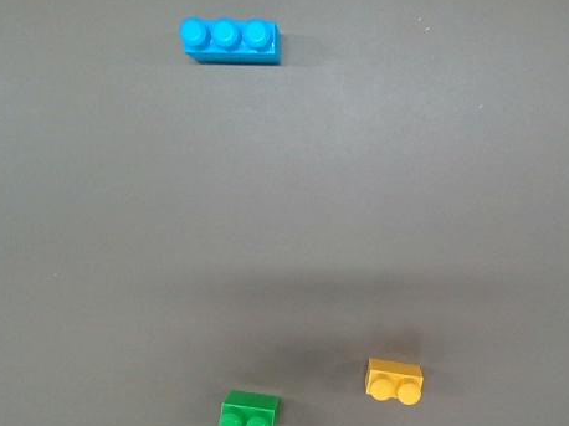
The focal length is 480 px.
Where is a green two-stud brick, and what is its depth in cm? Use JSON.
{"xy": [251, 415], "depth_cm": 55.9}
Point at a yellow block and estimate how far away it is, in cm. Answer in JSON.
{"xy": [394, 381], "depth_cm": 55.5}
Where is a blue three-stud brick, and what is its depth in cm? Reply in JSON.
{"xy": [230, 39], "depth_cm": 47.5}
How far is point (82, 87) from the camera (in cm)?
52.9
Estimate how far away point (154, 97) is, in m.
0.53
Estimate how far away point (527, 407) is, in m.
0.60
